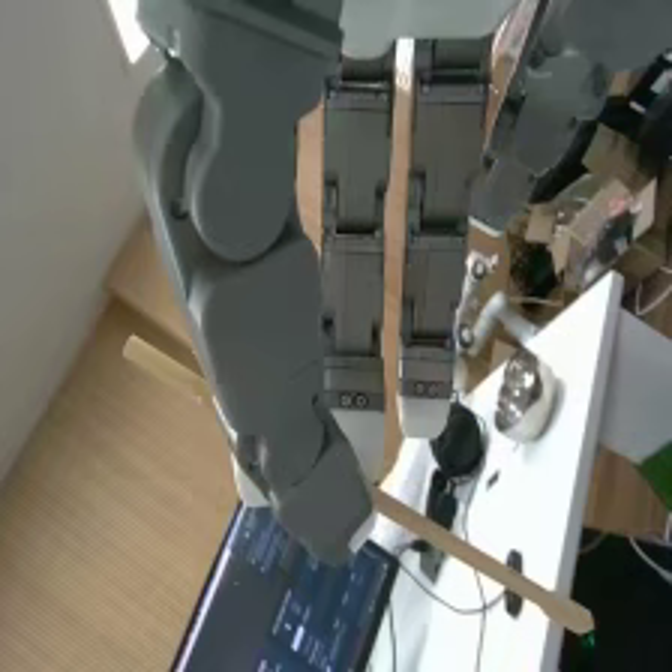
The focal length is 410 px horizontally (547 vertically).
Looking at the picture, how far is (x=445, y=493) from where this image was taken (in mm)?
830

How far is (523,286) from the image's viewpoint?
113.10 inches

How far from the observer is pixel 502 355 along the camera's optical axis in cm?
208.8

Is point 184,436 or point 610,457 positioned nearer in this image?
point 610,457

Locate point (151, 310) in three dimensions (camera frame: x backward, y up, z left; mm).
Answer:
(-2517, 111, 1160)

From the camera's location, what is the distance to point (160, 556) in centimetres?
235.0

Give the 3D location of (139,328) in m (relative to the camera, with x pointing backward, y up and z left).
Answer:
(-2.673, 0.029, 1.311)

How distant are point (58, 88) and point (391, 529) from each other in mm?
1961

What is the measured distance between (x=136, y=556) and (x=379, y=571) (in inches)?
82.17

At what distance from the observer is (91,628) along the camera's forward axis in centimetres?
221.2

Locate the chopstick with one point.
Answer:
(493, 565)

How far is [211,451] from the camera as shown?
2.53 meters

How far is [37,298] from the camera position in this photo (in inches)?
83.36

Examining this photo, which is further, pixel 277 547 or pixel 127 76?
pixel 127 76

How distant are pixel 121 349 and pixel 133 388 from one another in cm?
22.0

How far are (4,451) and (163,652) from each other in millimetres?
1264

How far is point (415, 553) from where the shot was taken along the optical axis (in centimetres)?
96.2

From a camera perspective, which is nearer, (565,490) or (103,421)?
(565,490)
